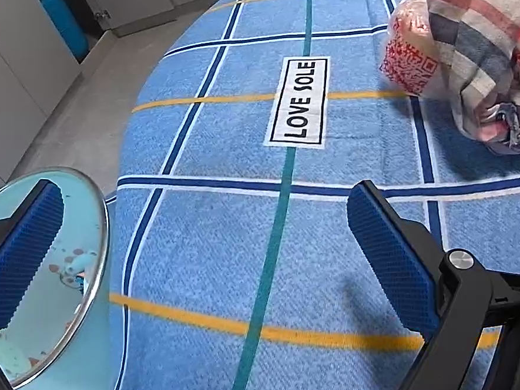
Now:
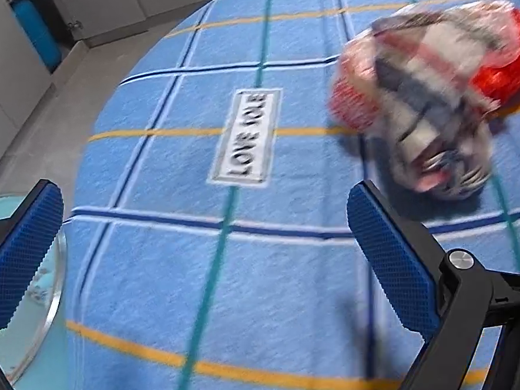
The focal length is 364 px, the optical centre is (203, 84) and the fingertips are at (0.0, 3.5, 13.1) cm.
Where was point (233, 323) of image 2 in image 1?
[299, 286]
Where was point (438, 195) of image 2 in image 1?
[496, 148]
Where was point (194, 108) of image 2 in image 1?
[242, 76]
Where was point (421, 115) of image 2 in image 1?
[479, 66]
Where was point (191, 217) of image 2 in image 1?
[248, 180]
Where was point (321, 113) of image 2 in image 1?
[371, 77]
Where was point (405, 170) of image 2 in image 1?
[465, 120]
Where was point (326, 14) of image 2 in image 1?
out of view
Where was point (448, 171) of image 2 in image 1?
[505, 123]
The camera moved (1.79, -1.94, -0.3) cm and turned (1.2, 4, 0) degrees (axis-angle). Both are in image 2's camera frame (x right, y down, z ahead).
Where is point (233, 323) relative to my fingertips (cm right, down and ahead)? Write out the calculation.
Match in image 1: (299, 286)
Lens distortion: too large to triangulate
Depth: about 13.8 cm
Right of the camera: about 1.3 cm
Down from the camera: about 10.8 cm
Offset = (right, down, depth) - fingertips = (1.3, 10.8, 13.8) - (0.0, 3.5, 13.1) = (1.3, 7.3, 0.7) cm
Between the fingers? no
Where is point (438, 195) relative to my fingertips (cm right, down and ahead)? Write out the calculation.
Match in image 1: (496, 148)
Lens distortion: too large to triangulate
Depth: about 14.3 cm
Right of the camera: about 11.3 cm
Down from the camera: about 5.4 cm
Offset = (right, down, depth) - fingertips = (11.3, 5.4, 14.3) - (0.0, 3.5, 13.1) = (11.3, 1.9, 1.2) cm
Between the fingers? no
